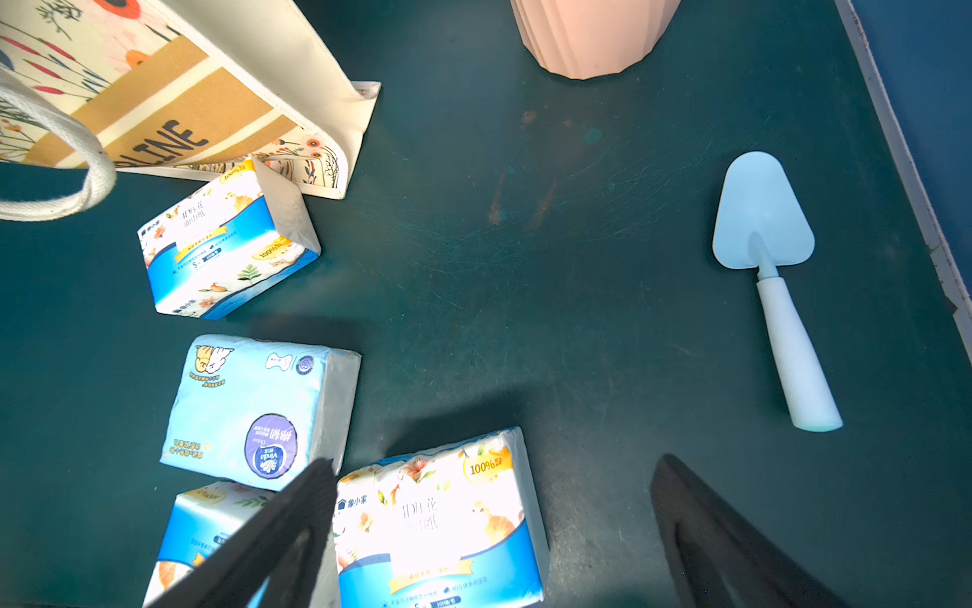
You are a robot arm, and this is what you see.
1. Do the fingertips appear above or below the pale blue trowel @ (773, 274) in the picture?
Below.
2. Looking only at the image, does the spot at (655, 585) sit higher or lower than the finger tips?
Lower.
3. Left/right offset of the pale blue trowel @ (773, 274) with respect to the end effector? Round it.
Right by 0.23m.
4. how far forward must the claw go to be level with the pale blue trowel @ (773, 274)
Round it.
0.19m.
